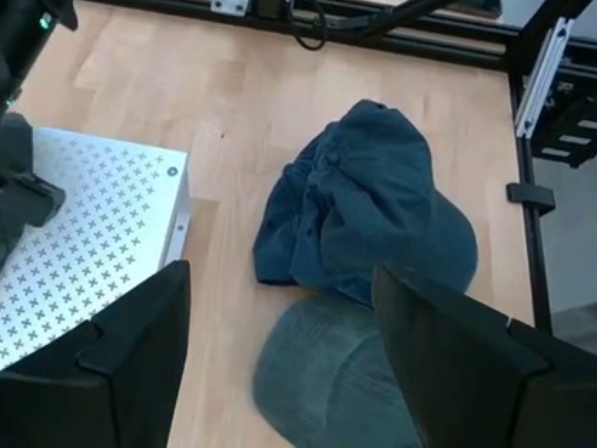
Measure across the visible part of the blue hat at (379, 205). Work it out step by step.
Real size ≈ 22.1 cm
Endpoints: (276, 183), (470, 225)
Size in the image = √((470 - 276)² + (225 - 183)²) = 198 px
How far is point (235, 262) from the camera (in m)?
0.53
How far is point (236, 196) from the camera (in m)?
0.56
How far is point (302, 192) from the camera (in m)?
0.52
